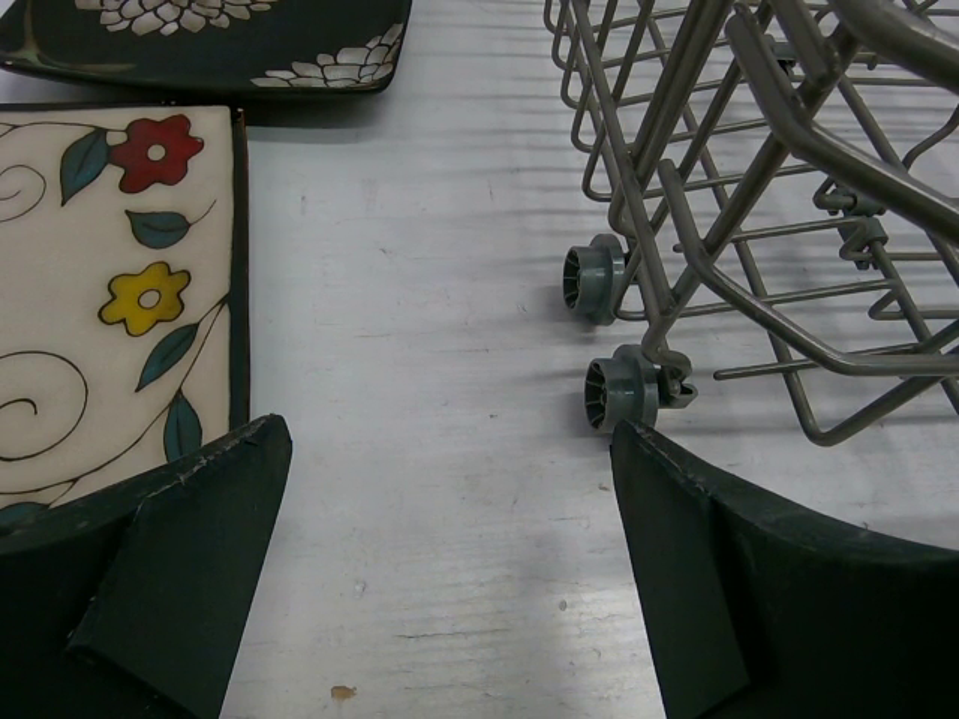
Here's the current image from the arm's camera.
1. Would you say the black floral square plate seen at (228, 48) is less than 60 cm from the gripper's fingertips? Write 1 for yes and 0 for no.
1
2. Are my finger tips less than 5.6 cm off from the cream floral square plate seen at (125, 336)? Write 1 for yes and 0 for no.
0
